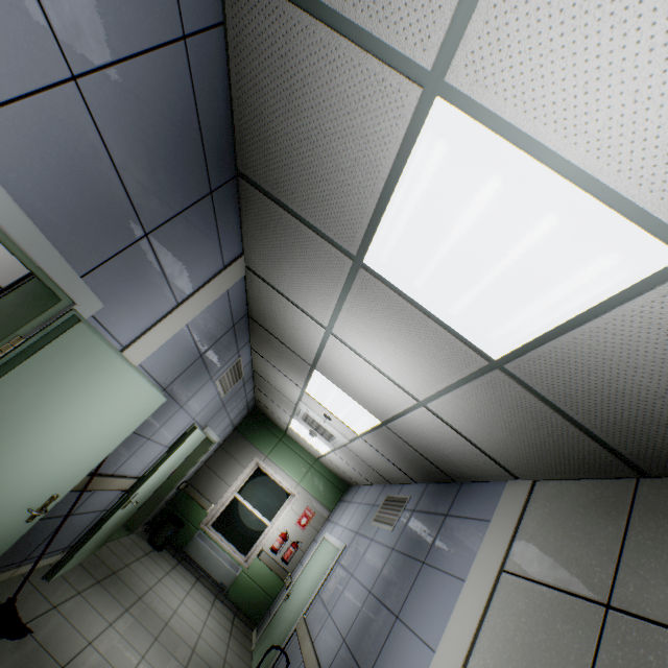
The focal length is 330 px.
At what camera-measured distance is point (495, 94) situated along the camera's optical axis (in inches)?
41.4

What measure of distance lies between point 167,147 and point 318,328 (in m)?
1.75

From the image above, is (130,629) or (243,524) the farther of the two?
(243,524)

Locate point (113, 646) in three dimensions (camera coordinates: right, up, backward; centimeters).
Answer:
(-228, -323, -345)

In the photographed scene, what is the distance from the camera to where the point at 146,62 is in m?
1.32

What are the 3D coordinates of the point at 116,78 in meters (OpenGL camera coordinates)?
(-0.83, 0.97, -1.27)

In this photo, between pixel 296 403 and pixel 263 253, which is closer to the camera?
pixel 263 253

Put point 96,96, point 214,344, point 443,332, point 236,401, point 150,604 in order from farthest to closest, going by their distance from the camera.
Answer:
point 236,401, point 150,604, point 214,344, point 443,332, point 96,96

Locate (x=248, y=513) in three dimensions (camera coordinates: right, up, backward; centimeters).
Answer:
(-192, -403, -752)

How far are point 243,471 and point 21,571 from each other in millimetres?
4569

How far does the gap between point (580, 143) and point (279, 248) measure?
1867mm

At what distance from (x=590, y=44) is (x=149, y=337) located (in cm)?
275

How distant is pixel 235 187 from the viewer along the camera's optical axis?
227cm

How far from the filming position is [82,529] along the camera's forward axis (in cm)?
405

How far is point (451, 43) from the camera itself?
1.04 metres

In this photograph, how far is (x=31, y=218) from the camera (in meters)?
1.35

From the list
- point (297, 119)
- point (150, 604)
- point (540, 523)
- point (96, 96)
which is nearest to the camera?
point (96, 96)

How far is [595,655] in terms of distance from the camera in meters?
1.49

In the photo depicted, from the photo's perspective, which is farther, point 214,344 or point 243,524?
point 243,524

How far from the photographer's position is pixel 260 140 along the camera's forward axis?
1.82m

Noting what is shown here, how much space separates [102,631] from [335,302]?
4.29 m

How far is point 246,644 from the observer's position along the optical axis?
231 inches

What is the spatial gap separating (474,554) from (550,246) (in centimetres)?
246
